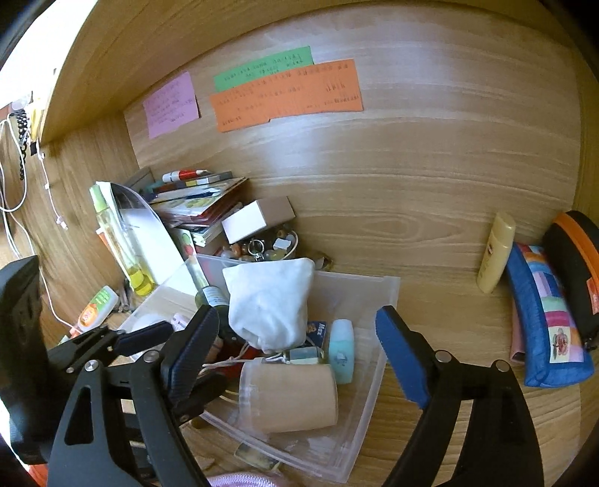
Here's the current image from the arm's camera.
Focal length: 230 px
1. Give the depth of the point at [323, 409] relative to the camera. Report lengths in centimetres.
The point at [323, 409] sits about 13.3 cm away.
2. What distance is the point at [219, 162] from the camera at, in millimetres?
That's 331 mm.
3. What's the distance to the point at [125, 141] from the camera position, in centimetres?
About 36.1 cm from the camera.
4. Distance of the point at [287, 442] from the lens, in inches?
Around 5.9 in.
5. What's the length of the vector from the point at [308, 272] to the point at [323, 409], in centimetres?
That's roughly 11.8 cm.
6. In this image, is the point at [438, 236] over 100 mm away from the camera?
Yes
